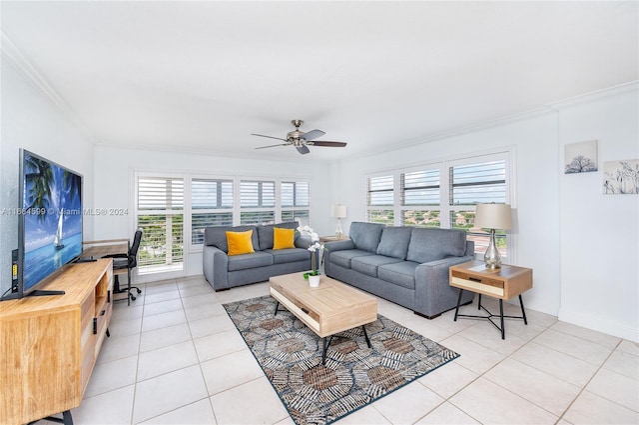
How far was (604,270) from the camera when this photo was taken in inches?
111

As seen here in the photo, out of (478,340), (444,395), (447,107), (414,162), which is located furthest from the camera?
(414,162)

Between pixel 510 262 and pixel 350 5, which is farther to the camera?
pixel 510 262

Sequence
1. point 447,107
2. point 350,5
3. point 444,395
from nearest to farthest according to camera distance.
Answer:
point 350,5 < point 444,395 < point 447,107

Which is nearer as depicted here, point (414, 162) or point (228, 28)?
point (228, 28)

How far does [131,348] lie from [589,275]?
4782 millimetres

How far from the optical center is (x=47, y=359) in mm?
1505

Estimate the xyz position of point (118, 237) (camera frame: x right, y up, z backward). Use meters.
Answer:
(-3.44, -0.43, -4.57)

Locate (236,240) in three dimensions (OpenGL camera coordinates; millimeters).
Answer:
(-1485, -498, -4766)

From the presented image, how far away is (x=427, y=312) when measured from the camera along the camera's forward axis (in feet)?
10.2

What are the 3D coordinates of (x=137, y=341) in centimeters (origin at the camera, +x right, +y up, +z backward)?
(-182, -129, -268)

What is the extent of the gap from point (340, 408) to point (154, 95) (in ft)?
10.6

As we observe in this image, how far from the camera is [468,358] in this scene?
7.72ft

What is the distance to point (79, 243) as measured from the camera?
9.02 ft

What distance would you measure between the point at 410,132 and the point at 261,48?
9.52 feet

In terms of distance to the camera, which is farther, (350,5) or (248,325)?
(248,325)

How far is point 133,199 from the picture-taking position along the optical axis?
4660 mm

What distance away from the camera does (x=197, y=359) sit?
7.79ft

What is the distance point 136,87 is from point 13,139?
3.28 feet

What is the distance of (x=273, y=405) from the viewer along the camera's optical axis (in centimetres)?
183

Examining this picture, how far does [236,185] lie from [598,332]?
18.9 ft

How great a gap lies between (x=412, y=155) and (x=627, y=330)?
11.0ft

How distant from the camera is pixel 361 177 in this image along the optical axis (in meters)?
5.92
